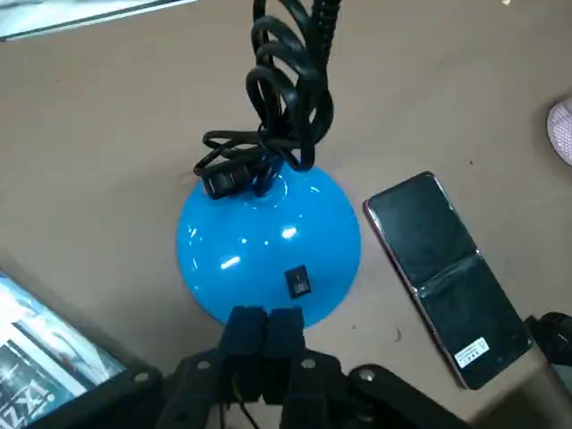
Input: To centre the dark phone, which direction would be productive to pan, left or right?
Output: Right.
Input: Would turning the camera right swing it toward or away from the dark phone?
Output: Toward.
